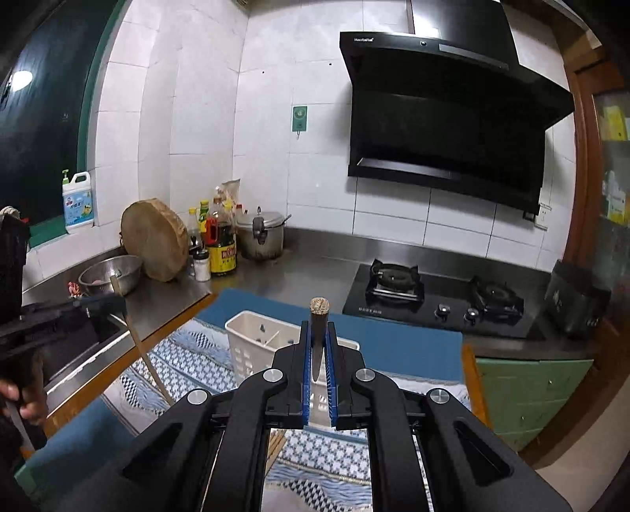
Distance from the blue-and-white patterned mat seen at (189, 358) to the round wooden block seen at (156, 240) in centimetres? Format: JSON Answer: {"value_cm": 50.7}
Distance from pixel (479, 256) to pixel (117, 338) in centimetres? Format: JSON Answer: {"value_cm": 138.9}
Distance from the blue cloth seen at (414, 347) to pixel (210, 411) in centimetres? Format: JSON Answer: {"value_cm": 53.4}
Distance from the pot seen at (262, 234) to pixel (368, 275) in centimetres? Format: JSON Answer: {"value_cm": 45.3}
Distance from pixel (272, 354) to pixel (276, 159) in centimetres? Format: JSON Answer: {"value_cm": 101.8}
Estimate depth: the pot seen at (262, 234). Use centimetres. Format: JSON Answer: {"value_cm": 89.5}
